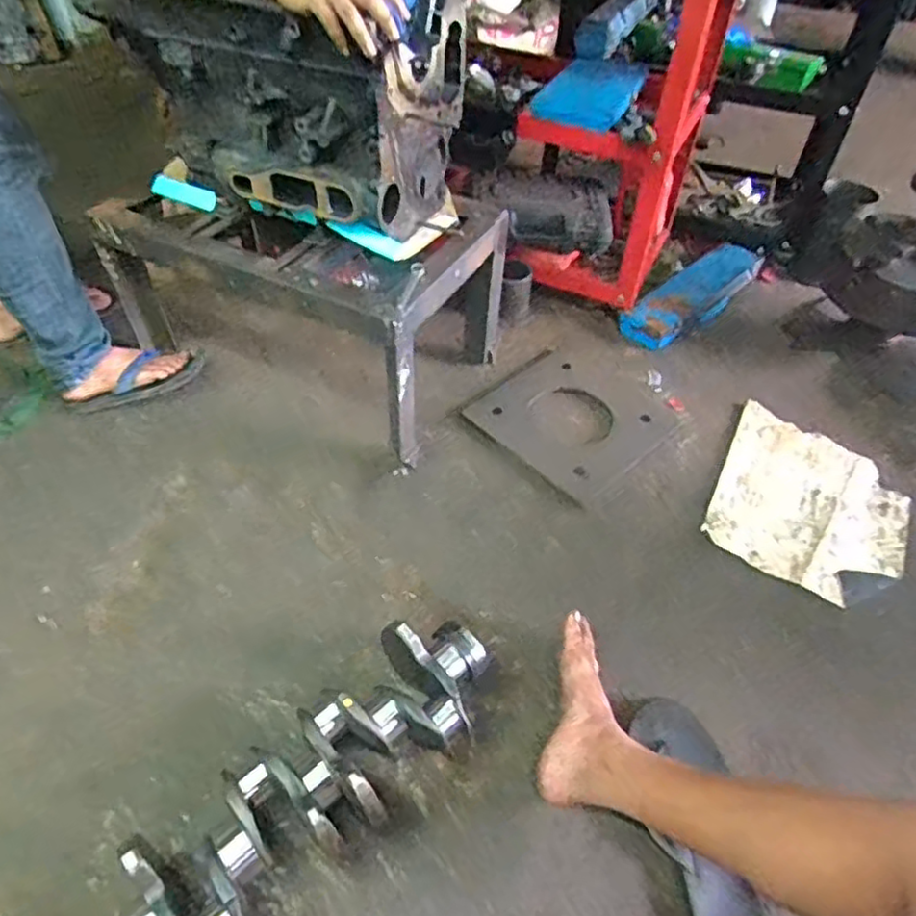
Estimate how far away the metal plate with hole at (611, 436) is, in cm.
126.4
